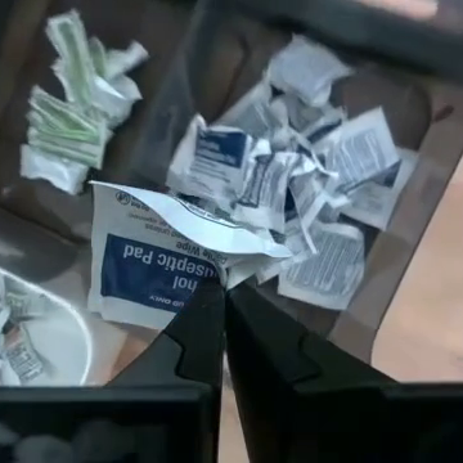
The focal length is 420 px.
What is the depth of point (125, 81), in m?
0.266
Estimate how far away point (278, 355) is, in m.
0.066
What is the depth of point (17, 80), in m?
0.292
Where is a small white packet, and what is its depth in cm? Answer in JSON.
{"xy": [304, 70], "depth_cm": 24.2}
